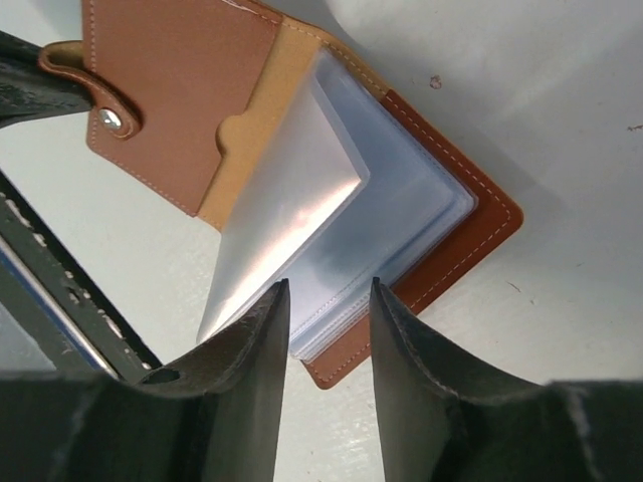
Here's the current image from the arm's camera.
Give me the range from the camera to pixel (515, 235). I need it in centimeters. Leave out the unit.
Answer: 14.1
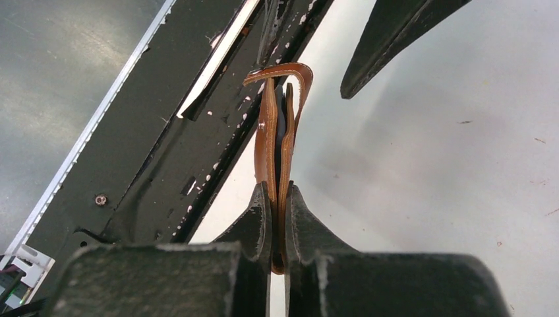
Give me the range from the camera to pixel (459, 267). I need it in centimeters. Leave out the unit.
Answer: 3.1
